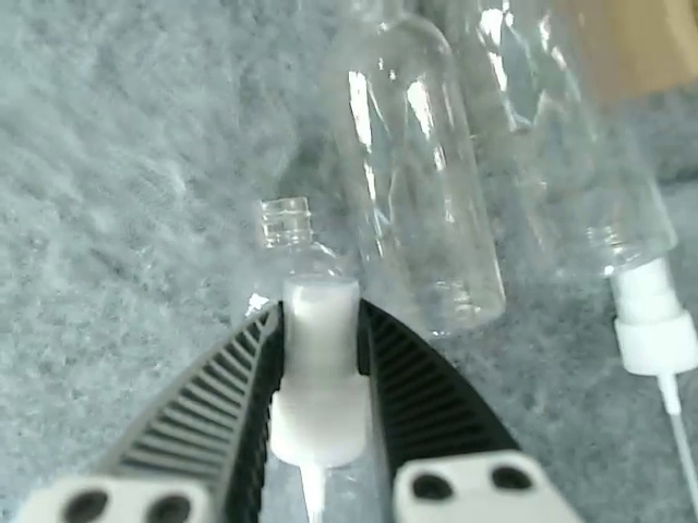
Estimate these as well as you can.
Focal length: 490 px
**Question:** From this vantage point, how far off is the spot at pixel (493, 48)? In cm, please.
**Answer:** ~16.0 cm.

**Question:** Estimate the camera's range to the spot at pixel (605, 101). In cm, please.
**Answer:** ~15.8 cm.

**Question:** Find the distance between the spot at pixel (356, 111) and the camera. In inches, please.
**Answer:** ~6.5 in.

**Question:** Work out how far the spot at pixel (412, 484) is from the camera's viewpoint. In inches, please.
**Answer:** ~2.9 in.

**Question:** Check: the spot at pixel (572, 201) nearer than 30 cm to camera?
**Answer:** Yes.

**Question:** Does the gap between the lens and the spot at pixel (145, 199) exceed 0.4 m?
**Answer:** No.

